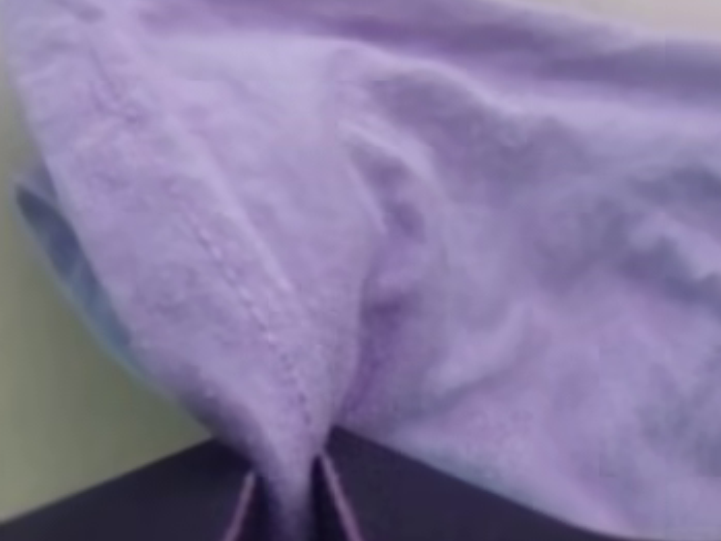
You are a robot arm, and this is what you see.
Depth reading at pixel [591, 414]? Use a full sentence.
Pixel [591, 414] is at a depth of 7.3 in.

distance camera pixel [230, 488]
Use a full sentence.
The range from the camera to pixel [230, 488] is 2.9 in.

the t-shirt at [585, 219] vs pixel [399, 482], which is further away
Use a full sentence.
From the camera's viewpoint, the farther of the t-shirt at [585, 219] and pixel [399, 482] is the t-shirt at [585, 219].

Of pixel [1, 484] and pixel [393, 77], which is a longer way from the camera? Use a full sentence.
From the camera's viewpoint, the farther of pixel [1, 484] and pixel [393, 77] is pixel [393, 77].

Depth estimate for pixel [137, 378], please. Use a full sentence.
From the lens, pixel [137, 378] is about 5.9 in away.

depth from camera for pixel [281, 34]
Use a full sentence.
Pixel [281, 34] sits 6.6 in from the camera.

